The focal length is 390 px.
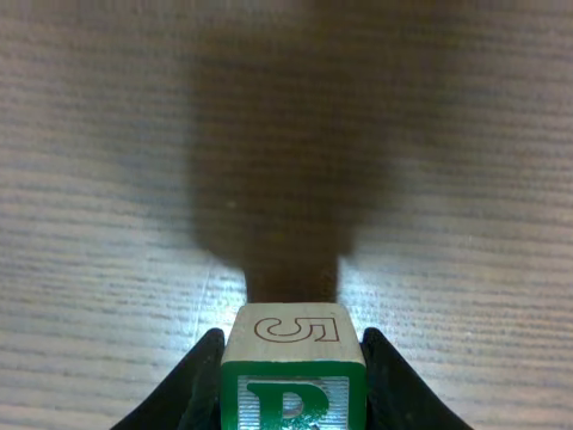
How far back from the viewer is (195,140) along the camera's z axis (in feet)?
0.346

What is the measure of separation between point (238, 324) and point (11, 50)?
90 millimetres

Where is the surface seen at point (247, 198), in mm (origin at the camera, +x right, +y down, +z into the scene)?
(-11, -5, 110)

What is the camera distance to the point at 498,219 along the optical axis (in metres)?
0.112

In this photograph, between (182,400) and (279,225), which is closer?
(182,400)

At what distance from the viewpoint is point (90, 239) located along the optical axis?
11.3 centimetres

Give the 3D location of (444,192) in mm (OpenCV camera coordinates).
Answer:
(45, -6, 110)

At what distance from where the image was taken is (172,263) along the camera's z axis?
115 mm

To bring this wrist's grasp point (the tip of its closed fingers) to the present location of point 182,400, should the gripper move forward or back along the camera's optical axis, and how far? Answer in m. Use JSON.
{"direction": "back", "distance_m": 0.033}

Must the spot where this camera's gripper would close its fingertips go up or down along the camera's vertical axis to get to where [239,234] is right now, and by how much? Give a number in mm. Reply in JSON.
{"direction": "up", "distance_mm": 28}

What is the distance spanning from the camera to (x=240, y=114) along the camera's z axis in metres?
0.104

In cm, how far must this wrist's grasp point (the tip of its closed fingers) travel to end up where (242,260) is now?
3.1

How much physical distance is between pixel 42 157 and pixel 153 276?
0.045 meters

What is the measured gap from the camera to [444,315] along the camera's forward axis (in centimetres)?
12.1

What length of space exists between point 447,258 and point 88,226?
0.347 ft

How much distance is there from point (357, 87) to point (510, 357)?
0.327ft

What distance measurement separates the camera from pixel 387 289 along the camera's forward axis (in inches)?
4.66

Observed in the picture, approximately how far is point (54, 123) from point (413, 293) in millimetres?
114

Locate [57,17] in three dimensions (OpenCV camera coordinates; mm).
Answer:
(-57, -50, 96)

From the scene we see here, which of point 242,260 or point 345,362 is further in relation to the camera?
point 242,260

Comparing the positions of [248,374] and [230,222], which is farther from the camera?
[230,222]

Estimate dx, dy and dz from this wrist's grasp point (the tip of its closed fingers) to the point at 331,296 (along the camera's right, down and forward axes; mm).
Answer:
(15, -9, 24)

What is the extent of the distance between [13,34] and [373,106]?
0.309ft

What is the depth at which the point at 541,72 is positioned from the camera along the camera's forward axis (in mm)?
101

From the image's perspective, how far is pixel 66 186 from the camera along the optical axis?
0.356ft
